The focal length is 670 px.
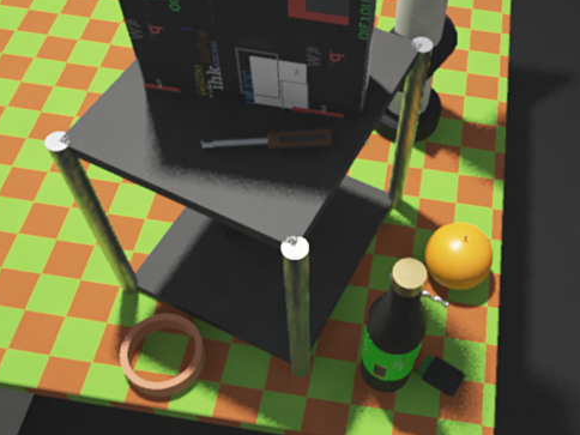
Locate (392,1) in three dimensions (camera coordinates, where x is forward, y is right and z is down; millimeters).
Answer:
(1122, 172, -361)

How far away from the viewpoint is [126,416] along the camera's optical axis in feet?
5.326

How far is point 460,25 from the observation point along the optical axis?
1.087 m

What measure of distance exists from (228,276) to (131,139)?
267mm

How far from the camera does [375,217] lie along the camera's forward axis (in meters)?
0.867

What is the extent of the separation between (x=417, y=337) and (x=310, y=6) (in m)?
0.320

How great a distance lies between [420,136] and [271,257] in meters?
0.284

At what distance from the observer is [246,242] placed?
0.852 m

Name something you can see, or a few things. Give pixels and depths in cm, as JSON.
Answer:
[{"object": "plug", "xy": [441, 375], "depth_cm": 74.5}, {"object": "screwdriver", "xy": [278, 139], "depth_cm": 58.4}, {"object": "bottle", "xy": [396, 328], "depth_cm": 62.3}]

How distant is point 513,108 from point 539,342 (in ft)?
2.702

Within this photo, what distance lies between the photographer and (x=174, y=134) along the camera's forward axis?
611mm

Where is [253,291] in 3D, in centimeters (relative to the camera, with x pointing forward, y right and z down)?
(81.3, -4.4, 9.0)

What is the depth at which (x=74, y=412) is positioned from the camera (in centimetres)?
163.4

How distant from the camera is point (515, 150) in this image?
6.699ft

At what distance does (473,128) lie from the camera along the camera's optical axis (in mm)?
965
